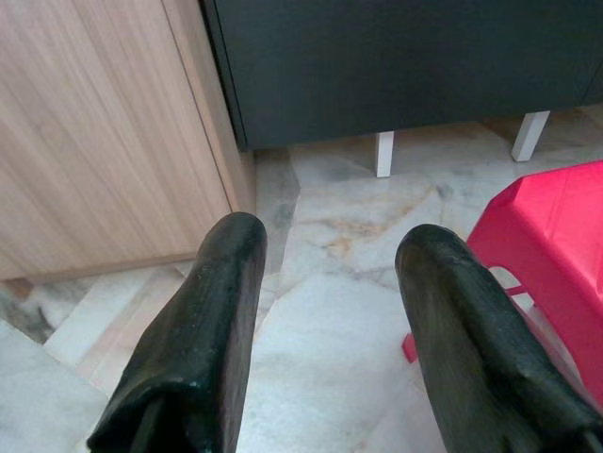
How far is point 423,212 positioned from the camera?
0.98 meters

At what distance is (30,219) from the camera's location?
2.334ft

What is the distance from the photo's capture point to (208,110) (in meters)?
0.60

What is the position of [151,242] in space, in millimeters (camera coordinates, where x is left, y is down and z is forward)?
(320, 30, 795)

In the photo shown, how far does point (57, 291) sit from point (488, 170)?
1.16 meters

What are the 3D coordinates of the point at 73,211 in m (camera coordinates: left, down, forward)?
(0.432, -0.030, 0.710)

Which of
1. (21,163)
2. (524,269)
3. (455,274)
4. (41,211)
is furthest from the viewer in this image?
(41,211)

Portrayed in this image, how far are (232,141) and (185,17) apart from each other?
0.27m

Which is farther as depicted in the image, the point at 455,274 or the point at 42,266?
the point at 42,266

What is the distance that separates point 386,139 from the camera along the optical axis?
3.219ft

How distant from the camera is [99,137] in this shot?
0.60 m

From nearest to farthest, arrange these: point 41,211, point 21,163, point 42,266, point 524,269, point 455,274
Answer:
point 455,274
point 524,269
point 21,163
point 41,211
point 42,266

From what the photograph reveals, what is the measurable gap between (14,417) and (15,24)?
2.233 feet

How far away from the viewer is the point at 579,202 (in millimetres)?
377

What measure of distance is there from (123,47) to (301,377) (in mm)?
615

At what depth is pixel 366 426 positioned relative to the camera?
0.66 metres

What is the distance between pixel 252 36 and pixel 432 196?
0.61 m

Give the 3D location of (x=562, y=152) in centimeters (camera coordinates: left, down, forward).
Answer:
(-73.9, -21.7, 109.6)

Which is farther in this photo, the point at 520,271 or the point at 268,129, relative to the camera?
the point at 268,129

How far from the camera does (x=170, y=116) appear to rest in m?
0.59

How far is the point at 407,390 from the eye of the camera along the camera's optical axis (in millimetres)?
695

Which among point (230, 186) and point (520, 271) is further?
point (230, 186)

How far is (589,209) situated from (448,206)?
633 mm
